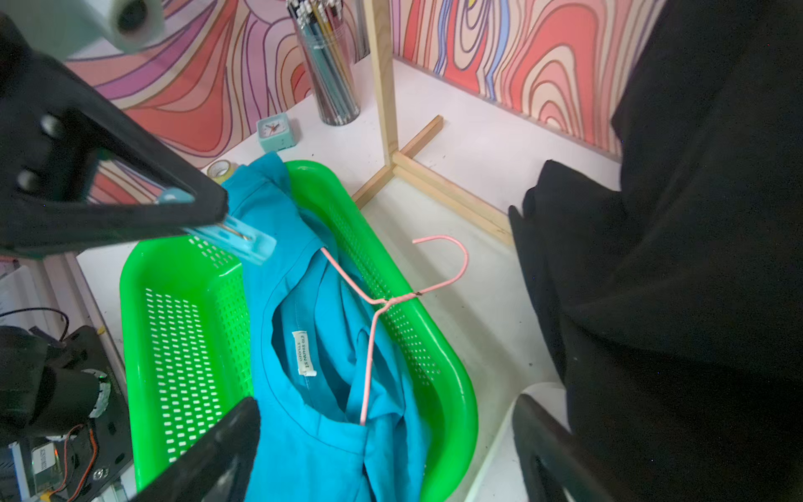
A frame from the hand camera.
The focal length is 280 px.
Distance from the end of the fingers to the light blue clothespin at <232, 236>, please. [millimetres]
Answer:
114
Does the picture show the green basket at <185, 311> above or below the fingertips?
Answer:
above
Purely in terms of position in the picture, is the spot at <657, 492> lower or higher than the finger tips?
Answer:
lower
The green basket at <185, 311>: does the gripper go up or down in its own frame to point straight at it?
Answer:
down
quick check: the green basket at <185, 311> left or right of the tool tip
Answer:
left
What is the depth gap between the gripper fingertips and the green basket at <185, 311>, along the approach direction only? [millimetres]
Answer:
222
